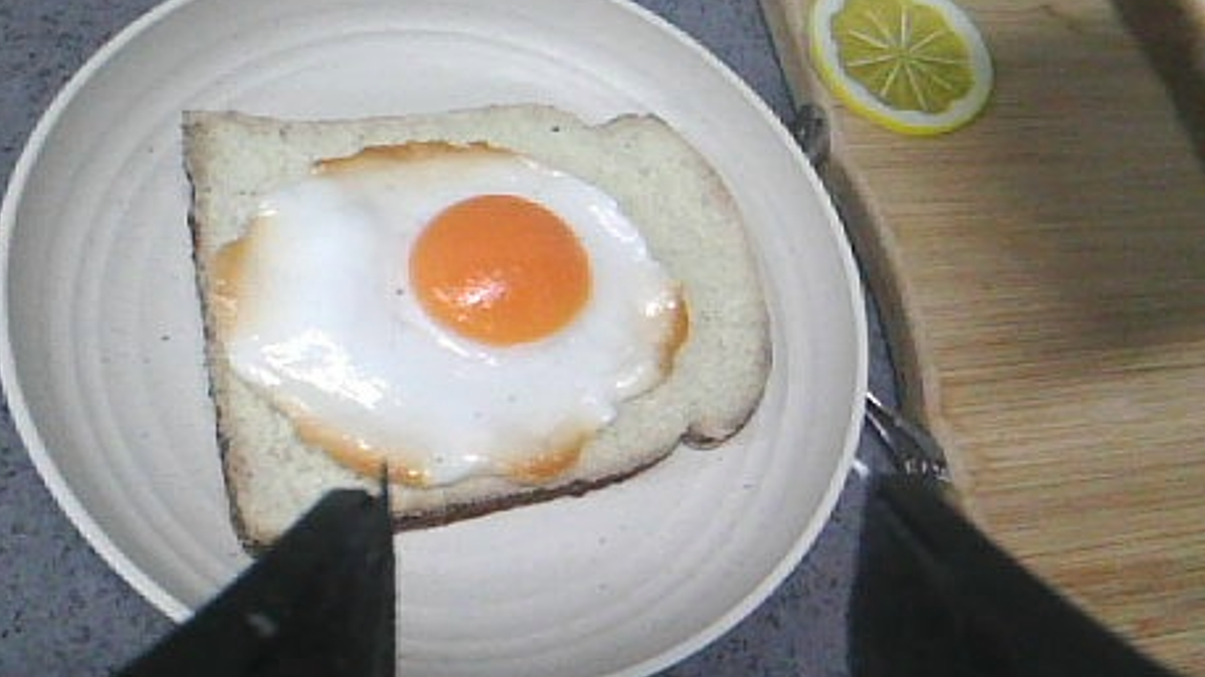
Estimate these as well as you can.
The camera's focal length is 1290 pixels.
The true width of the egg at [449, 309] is 90 millimeters.
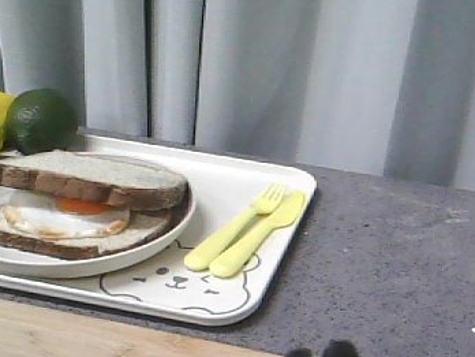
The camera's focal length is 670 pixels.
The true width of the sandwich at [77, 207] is 141 millimeters.
